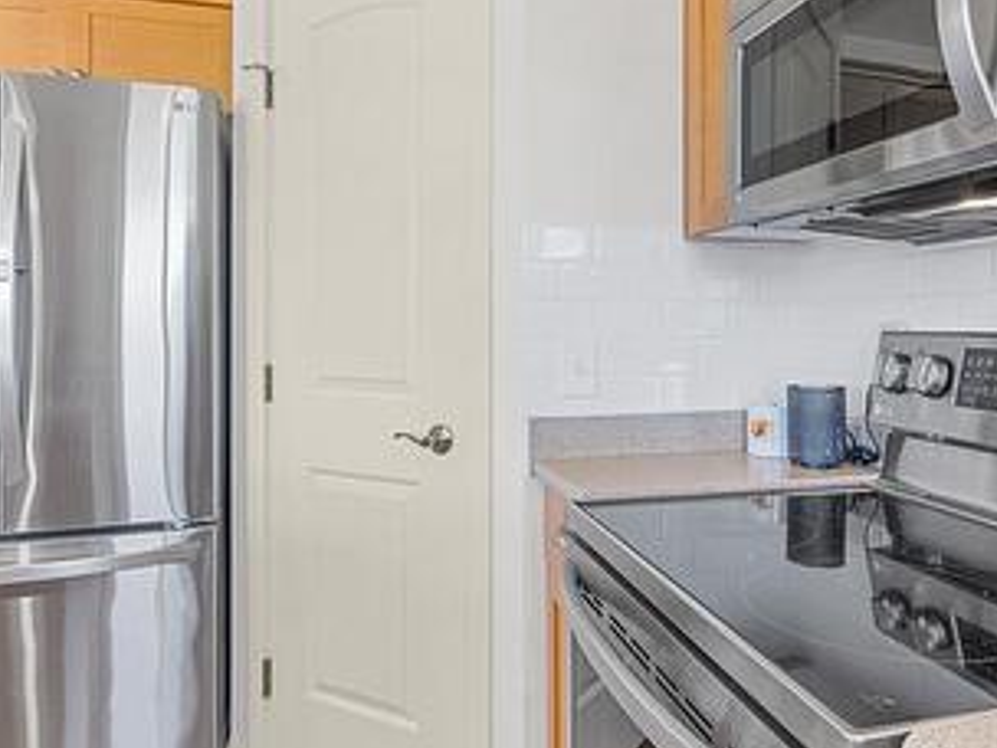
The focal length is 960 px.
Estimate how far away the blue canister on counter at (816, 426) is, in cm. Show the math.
Edge pixels: (816, 384), (816, 469)
Actual span ≈ 15.9 cm
Span in pixels = 469 - 384 = 85 px
Depth = focal length · actual span / span in pixels = 960 · 15.9 / 85 = 179.6 cm
